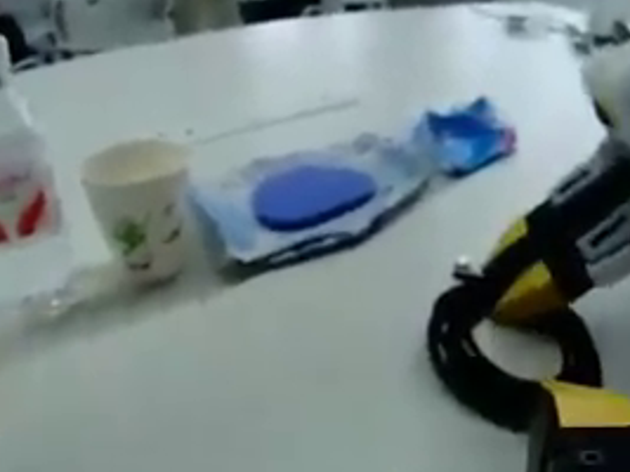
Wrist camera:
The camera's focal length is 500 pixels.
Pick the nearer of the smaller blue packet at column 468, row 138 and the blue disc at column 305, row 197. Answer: It's the blue disc.
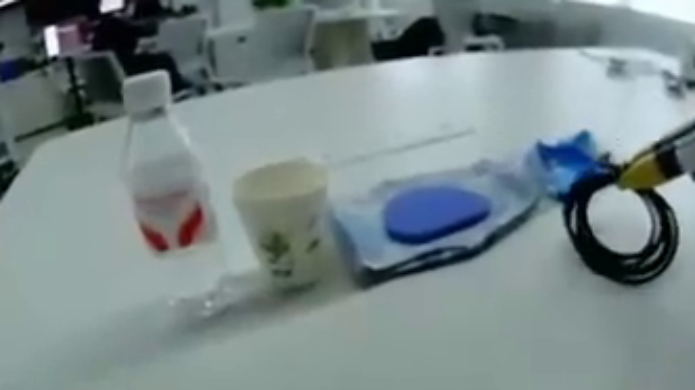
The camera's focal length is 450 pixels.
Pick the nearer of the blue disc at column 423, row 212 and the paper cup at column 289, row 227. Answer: It's the paper cup.
